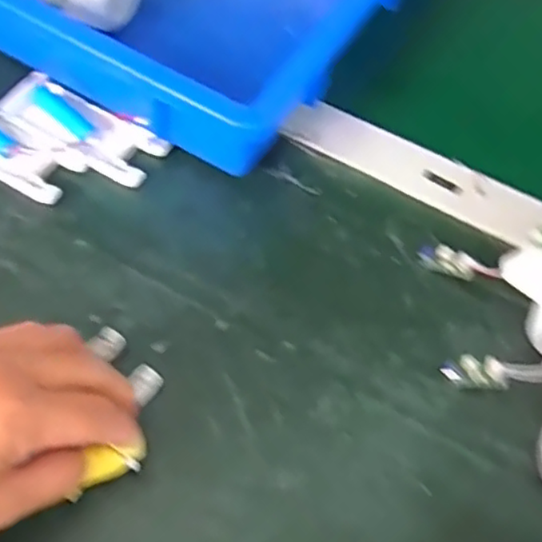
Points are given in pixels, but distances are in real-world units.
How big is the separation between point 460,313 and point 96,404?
0.220 m

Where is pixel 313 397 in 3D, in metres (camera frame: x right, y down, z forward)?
(0.023, 0.069, 0.352)

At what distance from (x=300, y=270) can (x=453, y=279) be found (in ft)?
0.310

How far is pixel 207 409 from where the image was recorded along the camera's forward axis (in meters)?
0.342

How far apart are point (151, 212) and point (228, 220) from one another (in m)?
0.048

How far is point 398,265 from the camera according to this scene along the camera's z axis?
399mm

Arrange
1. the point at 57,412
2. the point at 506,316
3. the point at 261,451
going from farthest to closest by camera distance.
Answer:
the point at 506,316
the point at 261,451
the point at 57,412

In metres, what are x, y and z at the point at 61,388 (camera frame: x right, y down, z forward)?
(-0.090, 0.051, 0.274)

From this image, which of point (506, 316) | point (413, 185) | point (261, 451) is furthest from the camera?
point (413, 185)

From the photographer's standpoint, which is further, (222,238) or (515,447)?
(222,238)

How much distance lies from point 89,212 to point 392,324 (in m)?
0.195

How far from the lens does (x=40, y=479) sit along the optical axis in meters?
0.270

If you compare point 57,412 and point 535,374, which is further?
point 535,374

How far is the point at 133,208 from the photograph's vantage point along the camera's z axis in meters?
0.393

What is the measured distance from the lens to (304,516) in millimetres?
327

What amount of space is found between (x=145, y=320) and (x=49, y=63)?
0.627 feet

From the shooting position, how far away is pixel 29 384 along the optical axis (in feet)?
0.867

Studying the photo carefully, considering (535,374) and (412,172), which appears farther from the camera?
(412,172)

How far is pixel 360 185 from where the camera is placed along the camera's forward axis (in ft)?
1.399

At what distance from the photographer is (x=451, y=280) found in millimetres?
399

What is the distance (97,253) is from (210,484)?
0.484 ft

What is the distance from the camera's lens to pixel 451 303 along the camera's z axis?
39.1 centimetres

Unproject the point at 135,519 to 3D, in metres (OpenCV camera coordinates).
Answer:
(-0.067, 0.123, 0.318)
